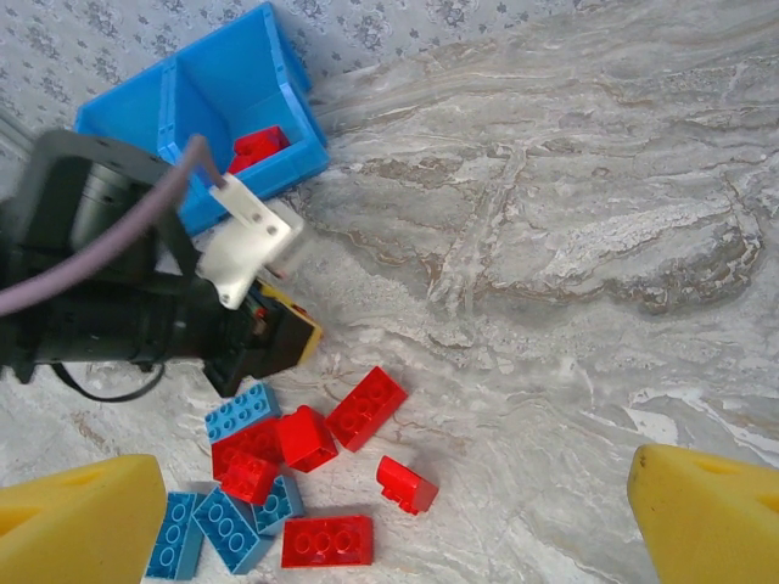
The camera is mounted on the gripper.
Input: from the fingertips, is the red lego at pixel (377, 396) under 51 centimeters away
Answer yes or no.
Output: Yes.
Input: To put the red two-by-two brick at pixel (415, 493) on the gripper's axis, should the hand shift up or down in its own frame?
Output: Down.
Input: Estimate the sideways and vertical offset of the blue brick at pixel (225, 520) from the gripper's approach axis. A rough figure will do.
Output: Left: 13 centimeters and down: 25 centimeters.
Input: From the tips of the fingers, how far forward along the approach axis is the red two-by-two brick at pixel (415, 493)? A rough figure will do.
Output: 16 centimeters.
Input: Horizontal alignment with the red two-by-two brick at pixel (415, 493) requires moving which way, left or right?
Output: Right.
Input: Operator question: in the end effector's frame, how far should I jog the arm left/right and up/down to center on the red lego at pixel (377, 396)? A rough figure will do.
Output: Left: 1 centimeter and down: 17 centimeters.
